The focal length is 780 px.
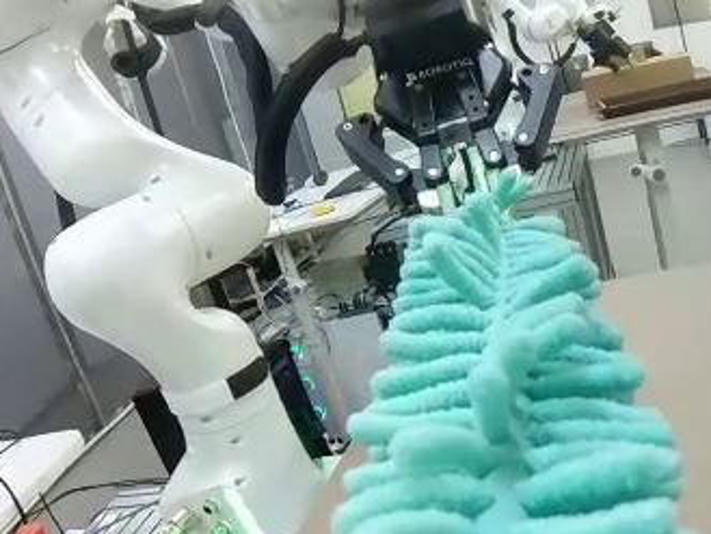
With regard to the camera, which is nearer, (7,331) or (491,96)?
(491,96)

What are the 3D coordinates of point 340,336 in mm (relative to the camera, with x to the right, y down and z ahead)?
(-50, 218, 2464)

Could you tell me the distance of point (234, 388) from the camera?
768mm

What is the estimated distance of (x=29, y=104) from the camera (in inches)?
28.57

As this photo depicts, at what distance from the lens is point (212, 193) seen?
30.48 inches

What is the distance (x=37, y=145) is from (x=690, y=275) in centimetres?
69.8

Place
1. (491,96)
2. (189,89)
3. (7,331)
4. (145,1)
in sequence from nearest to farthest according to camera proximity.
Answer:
1. (491,96)
2. (145,1)
3. (7,331)
4. (189,89)

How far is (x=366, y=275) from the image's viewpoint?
7.971 feet

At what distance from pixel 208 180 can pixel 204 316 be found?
13.7 centimetres

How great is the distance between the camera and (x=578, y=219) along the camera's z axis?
215.9cm

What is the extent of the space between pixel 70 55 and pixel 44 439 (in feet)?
1.965

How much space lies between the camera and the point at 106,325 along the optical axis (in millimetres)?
706

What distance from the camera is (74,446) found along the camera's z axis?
1038 millimetres

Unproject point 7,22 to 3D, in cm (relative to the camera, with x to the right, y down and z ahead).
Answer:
(-33.8, -23.9, 67.7)

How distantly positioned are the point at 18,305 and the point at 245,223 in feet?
10.805

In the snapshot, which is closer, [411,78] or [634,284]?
[411,78]

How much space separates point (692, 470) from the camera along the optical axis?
465mm

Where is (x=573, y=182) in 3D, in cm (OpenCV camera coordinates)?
(60.2, -24.4, 210.9)

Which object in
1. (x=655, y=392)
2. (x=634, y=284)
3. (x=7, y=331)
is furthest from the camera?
(x=7, y=331)

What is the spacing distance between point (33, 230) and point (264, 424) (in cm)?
341.6

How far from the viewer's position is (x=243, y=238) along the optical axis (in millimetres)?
795

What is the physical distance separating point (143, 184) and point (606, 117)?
4.936ft
